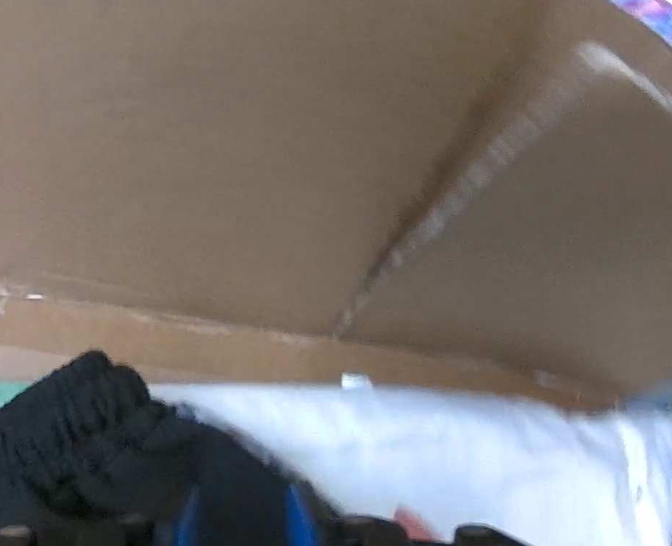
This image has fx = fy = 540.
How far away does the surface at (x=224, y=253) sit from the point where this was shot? 8.5 in.
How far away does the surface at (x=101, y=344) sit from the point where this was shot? 9.6 in.
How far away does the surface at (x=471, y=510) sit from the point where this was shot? 9.5 in.
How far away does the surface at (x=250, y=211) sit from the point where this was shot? 7.7 in.
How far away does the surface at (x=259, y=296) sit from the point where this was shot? 9.6 in.
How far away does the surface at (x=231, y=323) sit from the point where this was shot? 10.5 in.
